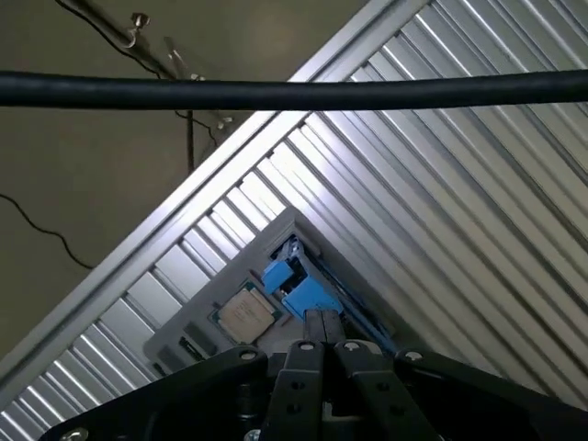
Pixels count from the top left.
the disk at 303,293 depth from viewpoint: 18.5 cm
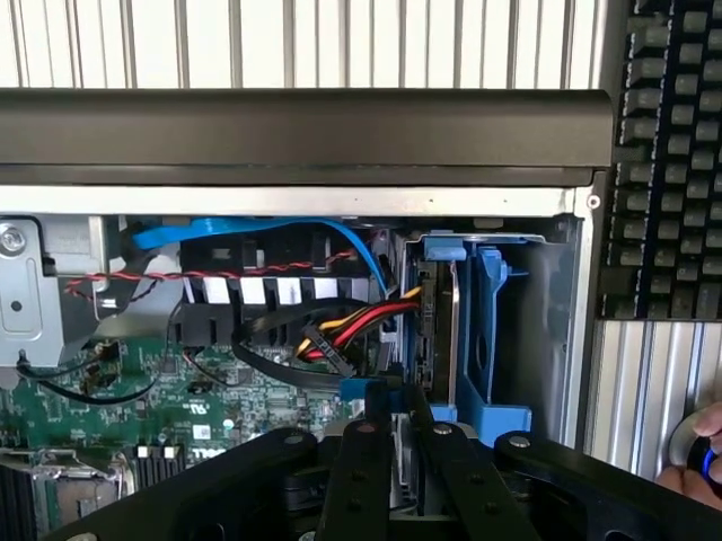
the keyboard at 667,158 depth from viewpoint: 29.9 cm
